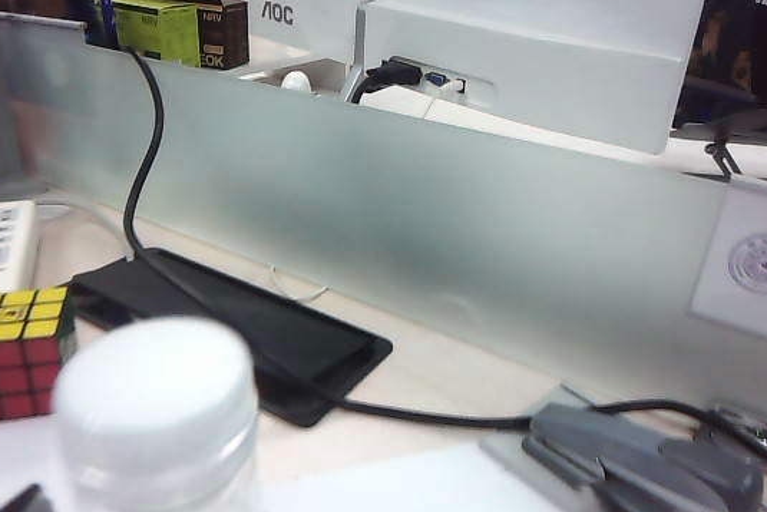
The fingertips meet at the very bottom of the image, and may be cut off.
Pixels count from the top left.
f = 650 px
Question: left or right of the gripper, the whitish rounded cap at pixel (155, 400)?
Answer: left

Question: left or right of the gripper, the coloured cube?
Answer: left

Question: With 5 cm more along my pointing direction, would I still be short of the whitish rounded cap at pixel (155, 400)?
Answer: No.

Question: Approach-axis distance from fingertips to the coloured cube, please. I need it in cm.
Answer: 22.4

